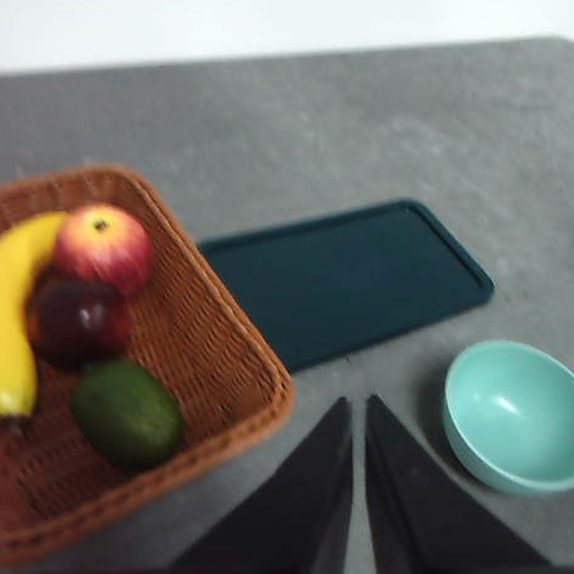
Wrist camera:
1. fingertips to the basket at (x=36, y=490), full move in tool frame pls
20.2 cm to the left, 17.5 cm down, 17.6 cm forward
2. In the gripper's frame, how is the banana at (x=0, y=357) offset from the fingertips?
23.5 cm to the left, 10.6 cm down, 22.0 cm forward
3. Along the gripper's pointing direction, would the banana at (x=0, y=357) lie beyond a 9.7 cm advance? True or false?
true
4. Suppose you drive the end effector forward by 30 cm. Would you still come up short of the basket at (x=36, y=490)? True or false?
false
